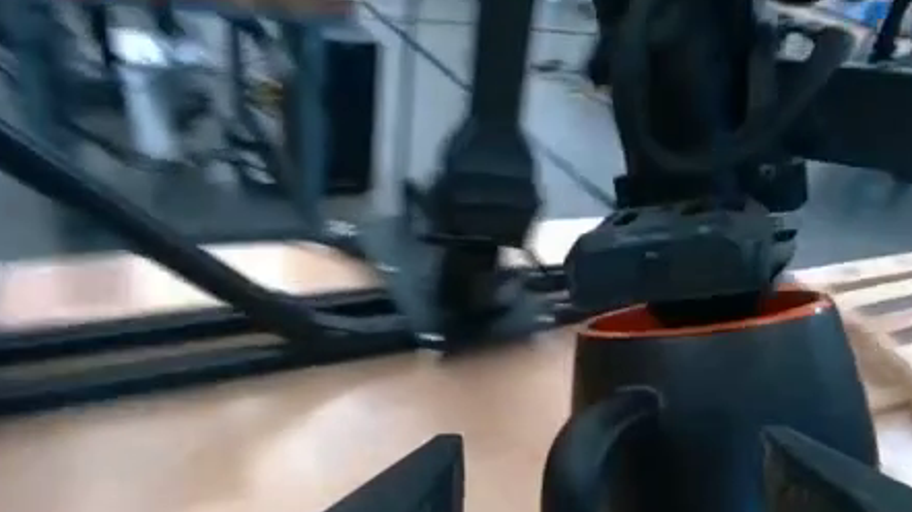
Q: how much further forward from fingertips to the black mug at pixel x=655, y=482
In meters, please.
A: 0.069 metres
Q: what in-plane offset gets the end effector aligned with the black mug in the wrist cam view
In meters, please.
A: Right: 0.021 metres; down: 0.045 metres
Q: the handle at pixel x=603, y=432 less than 0.2 metres from the end effector fingertips
(yes/no)
A: Yes
